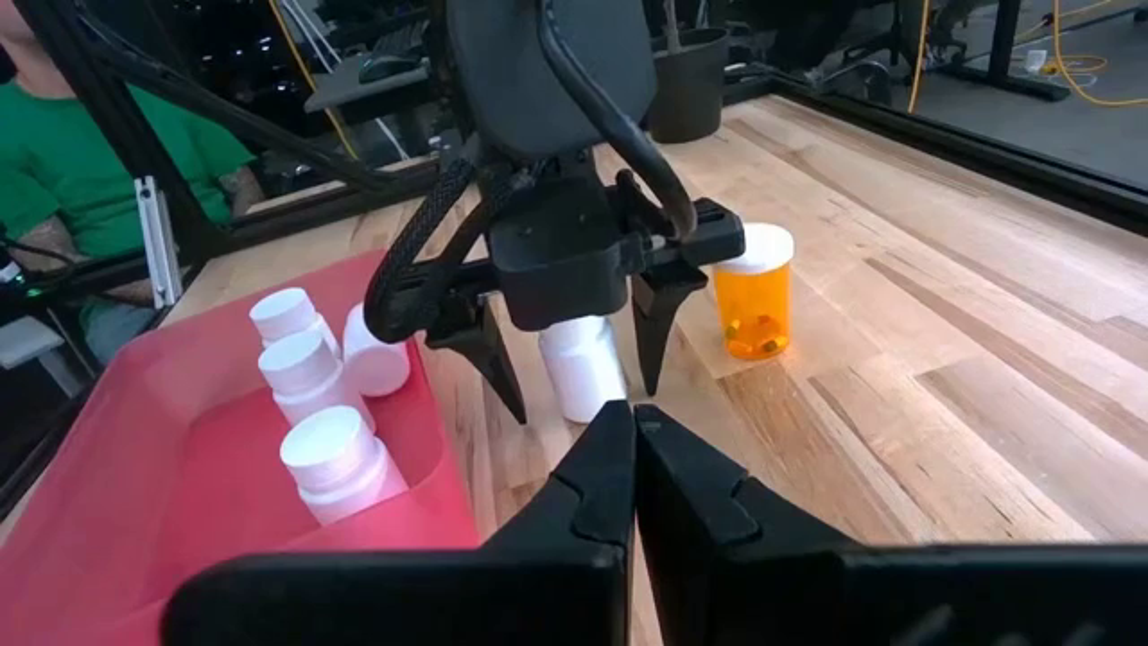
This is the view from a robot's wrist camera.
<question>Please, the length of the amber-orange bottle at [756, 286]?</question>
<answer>7.7 centimetres</answer>
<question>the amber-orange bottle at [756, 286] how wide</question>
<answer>4.0 centimetres</answer>
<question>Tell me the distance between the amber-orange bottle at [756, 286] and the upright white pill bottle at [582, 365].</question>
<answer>10.0 centimetres</answer>
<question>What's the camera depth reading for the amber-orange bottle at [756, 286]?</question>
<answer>30.4 centimetres</answer>
